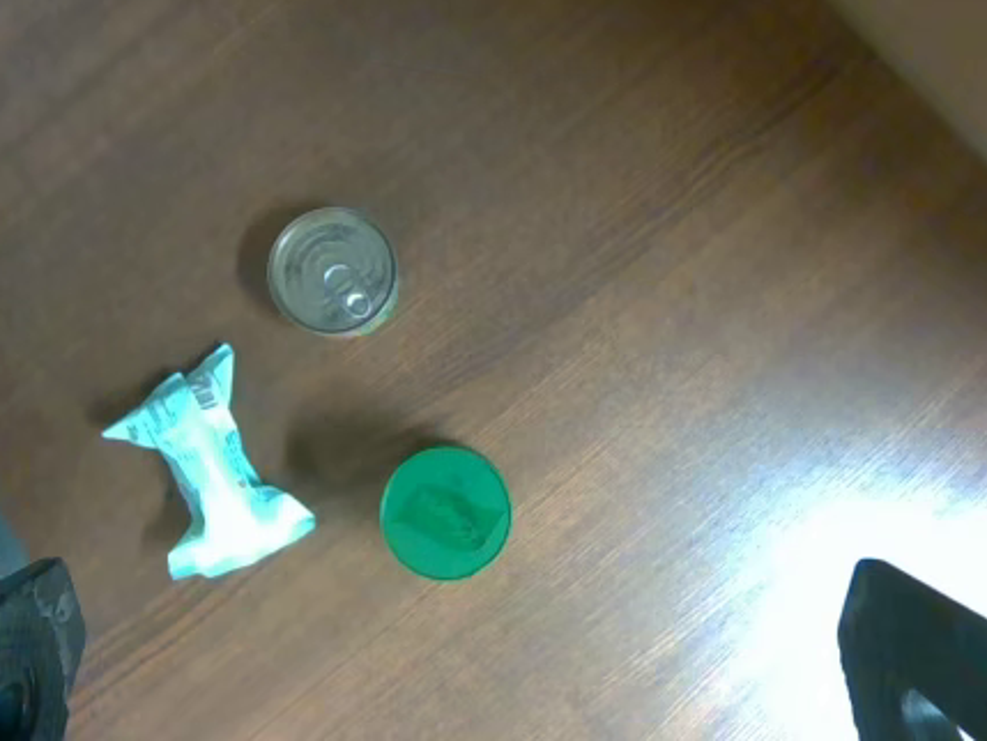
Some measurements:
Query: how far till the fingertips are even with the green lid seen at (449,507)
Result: 22.7 centimeters
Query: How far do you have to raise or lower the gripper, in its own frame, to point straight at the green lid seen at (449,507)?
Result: 16.5 centimeters down
